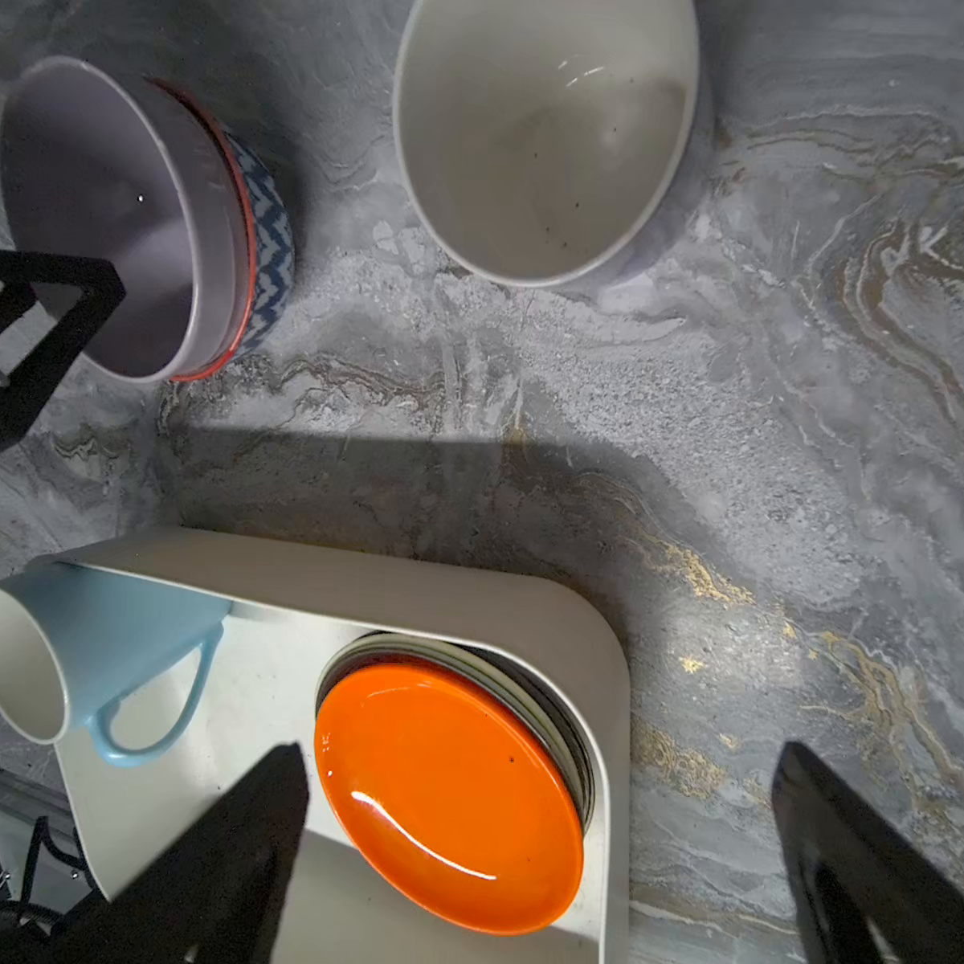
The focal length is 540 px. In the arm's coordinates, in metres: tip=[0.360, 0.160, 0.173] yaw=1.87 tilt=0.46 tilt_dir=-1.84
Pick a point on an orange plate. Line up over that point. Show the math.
Orange plate: pixel (444, 788)
Spot straight below the gripper: (672, 507)
Error right in the image ≈ -0.103 m
Error up in the image ≈ -0.146 m
Image right, in the arm's axes = (cos(yaw), sin(yaw)) = (cos(1.87), sin(1.87)) = (-0.295, 0.956)
Image up, in the arm's axes = (-sin(yaw), cos(yaw)) = (-0.956, -0.295)
Move = error right · image right + error up · image up = -0.103 · (-0.295, 0.956) + (-0.146) · (-0.956, -0.295) = (0.170, -0.055) m
New position = tip + move = (0.360, 0.160) + (0.170, -0.055) = (0.530, 0.105) m
Distance to move = √(0.170² + (-0.055)²) = 0.179 m
Lined up to begin with (within 0.02 m)? 0.179 ≥ 0.02, so no
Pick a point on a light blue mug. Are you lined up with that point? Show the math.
Light blue mug: pixel (75, 634)
Spot straight below the gripper: (672, 507)
Error right in the image ≈ -0.273 m
Error up in the image ≈ -0.067 m
Image right, in the arm's axes = (cos(yaw), sin(yaw)) = (cos(1.87), sin(1.87)) = (-0.295, 0.956)
Image up, in the arm's axes = (-sin(yaw), cos(yaw)) = (-0.956, -0.295)
Move = error right · image right + error up · image up = -0.273 · (-0.295, 0.956) + (-0.067) · (-0.956, -0.295) = (0.145, -0.241) m
New position = tip + move = (0.360, 0.160) + (0.145, -0.241) = (0.505, -0.081) m
Distance to move = √(0.145² + (-0.241)²) = 0.281 m
Lined up (within 0.02 m)? 0.281 ≥ 0.02, so no
